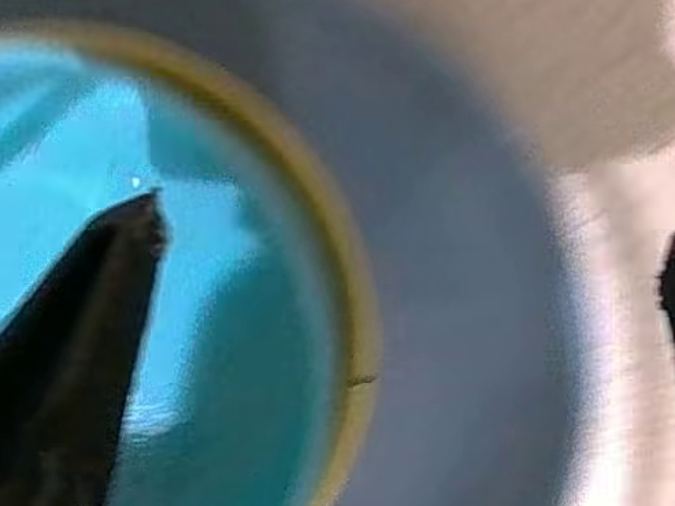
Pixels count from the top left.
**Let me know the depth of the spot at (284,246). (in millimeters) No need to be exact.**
214 millimetres.

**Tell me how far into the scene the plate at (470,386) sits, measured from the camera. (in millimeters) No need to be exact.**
225 millimetres.

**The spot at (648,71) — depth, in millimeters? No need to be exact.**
227 millimetres.

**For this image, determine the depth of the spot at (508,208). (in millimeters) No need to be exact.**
217 millimetres.

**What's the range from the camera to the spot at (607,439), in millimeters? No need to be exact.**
241 millimetres.

